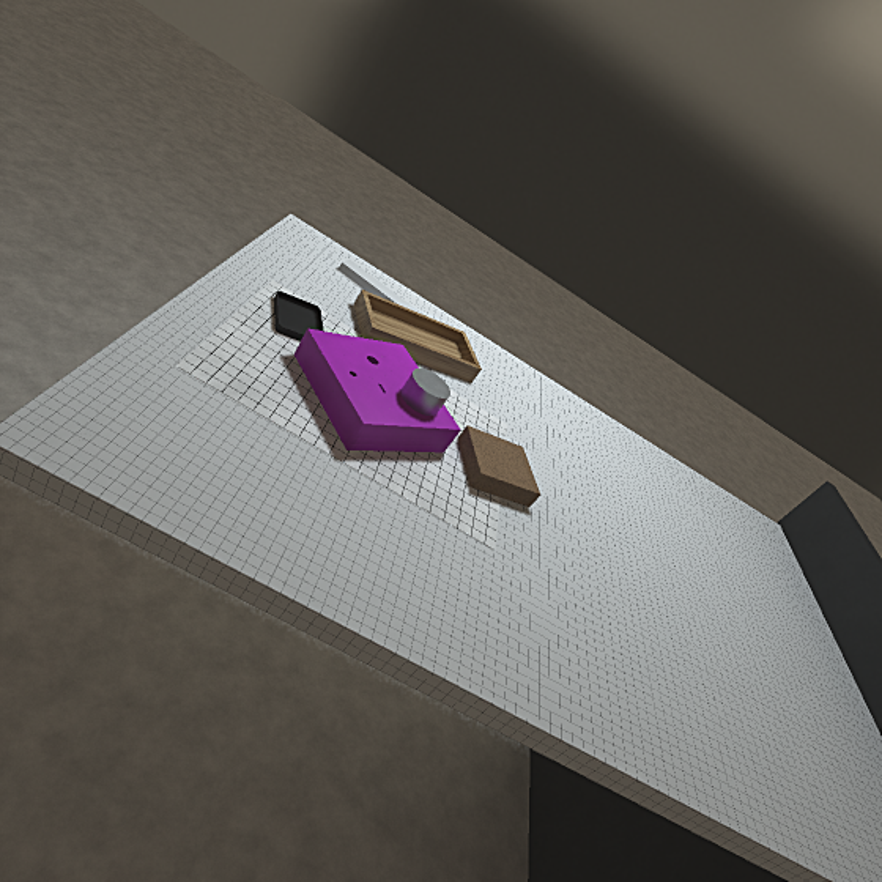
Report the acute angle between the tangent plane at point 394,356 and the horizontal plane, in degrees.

0

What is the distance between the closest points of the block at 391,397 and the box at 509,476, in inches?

1

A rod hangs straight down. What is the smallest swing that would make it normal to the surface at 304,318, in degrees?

0

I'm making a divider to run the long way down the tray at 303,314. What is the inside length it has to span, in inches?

3

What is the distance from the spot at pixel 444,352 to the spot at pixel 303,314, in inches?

10

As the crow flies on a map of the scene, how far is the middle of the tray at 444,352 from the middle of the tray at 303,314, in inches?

8

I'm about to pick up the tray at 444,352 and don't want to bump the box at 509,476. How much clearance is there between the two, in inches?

6

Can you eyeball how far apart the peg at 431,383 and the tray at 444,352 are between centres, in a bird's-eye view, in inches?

9

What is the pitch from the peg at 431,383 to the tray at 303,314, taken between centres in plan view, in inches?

8

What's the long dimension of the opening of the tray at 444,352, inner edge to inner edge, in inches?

7

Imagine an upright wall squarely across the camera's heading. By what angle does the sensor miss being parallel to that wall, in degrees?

30

